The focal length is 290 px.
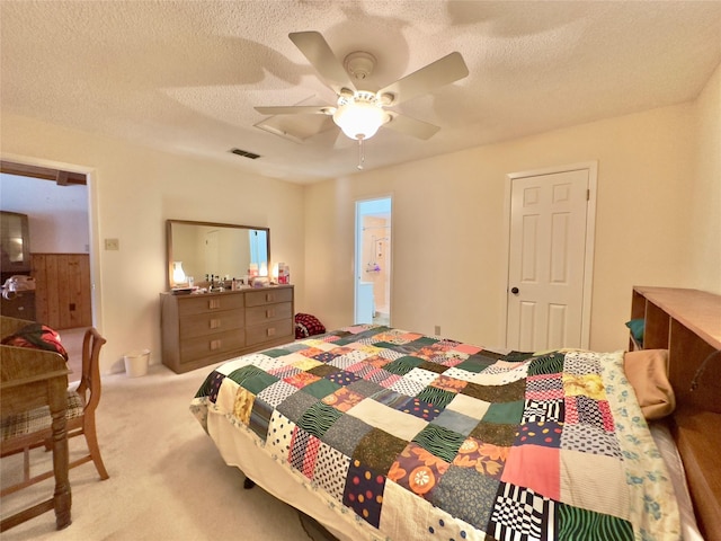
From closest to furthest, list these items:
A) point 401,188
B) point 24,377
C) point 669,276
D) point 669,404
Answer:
point 669,404 → point 24,377 → point 669,276 → point 401,188

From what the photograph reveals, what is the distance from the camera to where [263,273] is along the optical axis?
4.28 m

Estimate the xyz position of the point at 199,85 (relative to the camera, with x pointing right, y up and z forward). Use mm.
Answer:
(-1070, 1236, 1950)

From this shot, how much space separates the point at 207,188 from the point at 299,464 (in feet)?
11.5

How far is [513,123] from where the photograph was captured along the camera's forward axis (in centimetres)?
252

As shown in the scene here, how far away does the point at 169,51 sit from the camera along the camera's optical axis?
5.38 feet

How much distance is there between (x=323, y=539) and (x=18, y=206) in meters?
6.76

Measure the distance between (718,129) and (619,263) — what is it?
3.47 feet

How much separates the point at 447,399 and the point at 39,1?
255 centimetres

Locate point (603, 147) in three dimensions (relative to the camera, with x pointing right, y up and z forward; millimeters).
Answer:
(2038, 1035, 2455)

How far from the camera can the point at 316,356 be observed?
179 centimetres

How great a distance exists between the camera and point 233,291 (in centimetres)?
356

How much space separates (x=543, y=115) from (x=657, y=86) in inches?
25.7

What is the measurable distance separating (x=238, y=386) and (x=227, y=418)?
0.18 m

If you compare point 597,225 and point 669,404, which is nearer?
point 669,404

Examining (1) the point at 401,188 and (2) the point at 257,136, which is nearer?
(2) the point at 257,136

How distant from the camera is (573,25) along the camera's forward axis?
1.44m

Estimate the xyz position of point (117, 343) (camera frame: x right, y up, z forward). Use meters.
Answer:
(-2.55, -0.76, 3.07)

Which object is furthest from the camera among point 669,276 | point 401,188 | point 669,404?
point 401,188

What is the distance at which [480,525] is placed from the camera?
2.47 feet

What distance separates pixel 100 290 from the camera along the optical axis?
2.95m

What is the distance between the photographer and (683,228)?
2201mm
